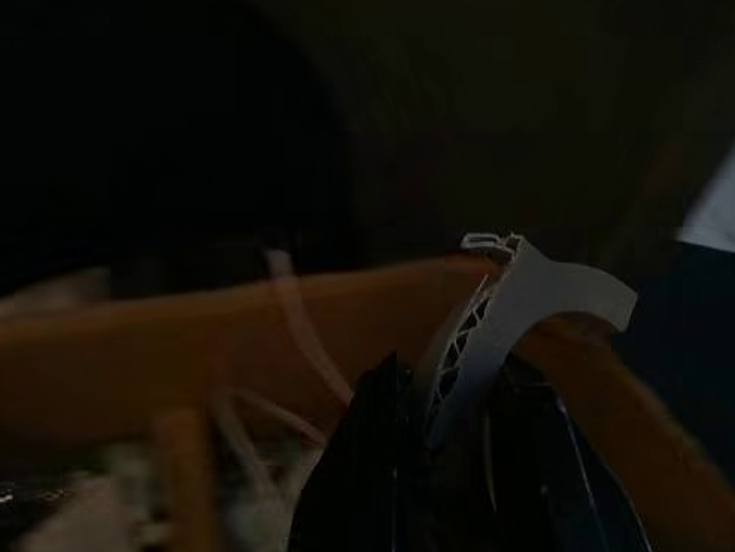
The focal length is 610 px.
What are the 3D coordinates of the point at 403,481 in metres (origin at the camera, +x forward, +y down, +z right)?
(0.078, 0.026, 0.005)

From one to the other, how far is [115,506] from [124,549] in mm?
29

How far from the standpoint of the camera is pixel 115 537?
1.184 feet

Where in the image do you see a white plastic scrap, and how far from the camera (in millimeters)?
(515,314), 98 millimeters

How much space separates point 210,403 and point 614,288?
36.9cm

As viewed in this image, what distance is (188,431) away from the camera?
41.8 centimetres

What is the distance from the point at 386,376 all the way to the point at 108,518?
341 mm

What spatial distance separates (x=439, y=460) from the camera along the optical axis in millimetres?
89

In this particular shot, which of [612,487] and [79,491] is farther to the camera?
[79,491]

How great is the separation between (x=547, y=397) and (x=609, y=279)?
0.04 m

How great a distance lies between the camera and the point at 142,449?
41.5 cm

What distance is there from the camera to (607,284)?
0.12 metres

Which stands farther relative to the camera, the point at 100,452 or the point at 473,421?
the point at 100,452

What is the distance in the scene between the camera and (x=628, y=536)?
0.07m

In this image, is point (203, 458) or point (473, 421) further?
point (203, 458)

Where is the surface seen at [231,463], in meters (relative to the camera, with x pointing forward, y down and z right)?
(0.415, 0.127, -0.091)

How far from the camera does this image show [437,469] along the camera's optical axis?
0.09 m

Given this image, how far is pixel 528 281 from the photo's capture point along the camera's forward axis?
0.10 m
